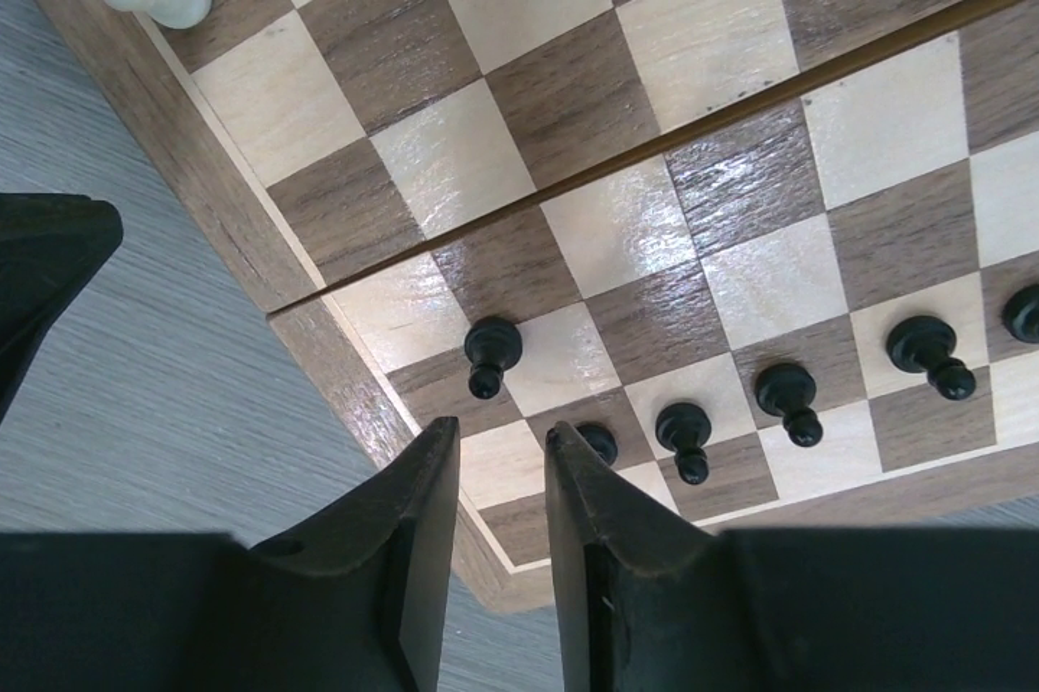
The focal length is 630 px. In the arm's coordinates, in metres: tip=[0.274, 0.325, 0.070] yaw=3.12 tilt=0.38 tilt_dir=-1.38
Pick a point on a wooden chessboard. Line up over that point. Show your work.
Wooden chessboard: at (911, 188)
Going straight down, the gripper lands at: (508, 367)
Gap right in the image ≈ 0.093 m
Gap up in the image ≈ 0.053 m
Image right, in the arm's axes = (cos(yaw), sin(yaw)) = (cos(3.12), sin(3.12)) = (-1.000, 0.022)
Image up, in the arm's axes = (-sin(yaw), cos(yaw)) = (-0.022, -1.000)
Move = gap right × image right + gap up × image up = 0.093 × (-1.000, 0.022) + 0.053 × (-0.022, -1.000) = (-0.094, -0.051) m
Target = tip + move = (0.274, 0.325) + (-0.094, -0.051) = (0.180, 0.274) m
Distance to move = √((-0.094)² + (-0.051)²) = 0.107 m
Already lined up (within 0.02 m)? 0.107 ≥ 0.02, so no
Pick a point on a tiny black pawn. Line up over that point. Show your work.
Tiny black pawn: at (784, 382)
Going straight down, the gripper lands at: (508, 367)
Gap right in the image ≈ 0.074 m
Gap up in the image ≈ 0.002 m
Image right, in the arm's axes = (cos(yaw), sin(yaw)) = (cos(3.12), sin(3.12)) = (-1.000, 0.022)
Image up, in the arm's axes = (-sin(yaw), cos(yaw)) = (-0.022, -1.000)
Move = gap right × image right + gap up × image up = 0.074 × (-1.000, 0.022) + 0.002 × (-0.022, -1.000) = (-0.074, 0.000) m
Target = tip + move = (0.274, 0.325) + (-0.074, 0.000) = (0.200, 0.325) m
Distance to move = √((-0.074)² + 0.000²) = 0.074 m
Already lined up (within 0.02 m)? 0.074 ≥ 0.02, so no
